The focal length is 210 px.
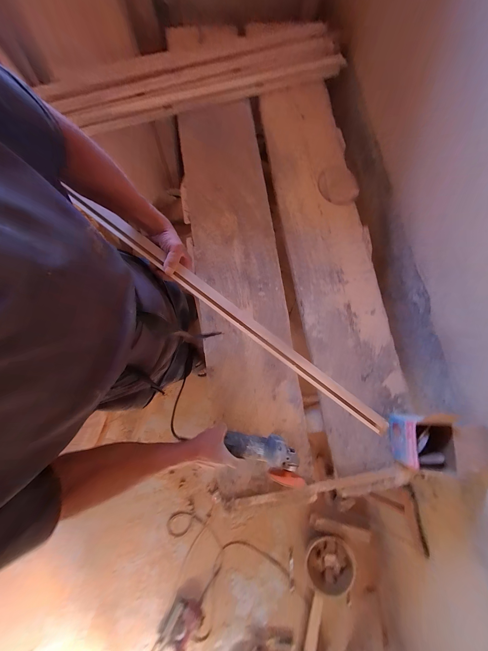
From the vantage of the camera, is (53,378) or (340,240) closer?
(53,378)

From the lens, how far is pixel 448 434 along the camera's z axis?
57.8 centimetres

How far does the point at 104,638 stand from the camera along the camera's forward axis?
3.439 feet

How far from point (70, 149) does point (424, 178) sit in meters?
1.003

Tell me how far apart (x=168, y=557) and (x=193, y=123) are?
2198mm

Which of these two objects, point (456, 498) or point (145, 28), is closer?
point (456, 498)

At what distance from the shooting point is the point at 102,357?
25.4 centimetres

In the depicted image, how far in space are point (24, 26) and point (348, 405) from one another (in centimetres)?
219.0

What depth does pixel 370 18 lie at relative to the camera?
2.428ft

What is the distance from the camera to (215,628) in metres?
1.125

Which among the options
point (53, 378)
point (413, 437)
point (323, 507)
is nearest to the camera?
point (53, 378)

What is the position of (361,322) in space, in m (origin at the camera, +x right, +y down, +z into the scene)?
(0.422, -0.010, 0.741)

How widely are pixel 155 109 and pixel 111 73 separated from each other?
1.951 feet

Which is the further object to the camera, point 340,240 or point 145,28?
point 145,28

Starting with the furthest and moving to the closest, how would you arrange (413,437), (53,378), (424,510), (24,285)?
1. (424,510)
2. (413,437)
3. (53,378)
4. (24,285)

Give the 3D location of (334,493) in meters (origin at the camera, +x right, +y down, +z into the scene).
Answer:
(0.550, 1.026, 1.256)

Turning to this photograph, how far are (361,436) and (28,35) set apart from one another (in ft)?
7.787

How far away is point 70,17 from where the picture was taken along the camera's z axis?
3.293 ft

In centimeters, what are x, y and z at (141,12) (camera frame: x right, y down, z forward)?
(-49.1, -150.1, 98.6)

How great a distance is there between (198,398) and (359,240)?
1228 millimetres

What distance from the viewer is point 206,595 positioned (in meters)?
1.147

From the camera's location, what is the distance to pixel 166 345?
48.9cm

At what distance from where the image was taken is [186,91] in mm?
868
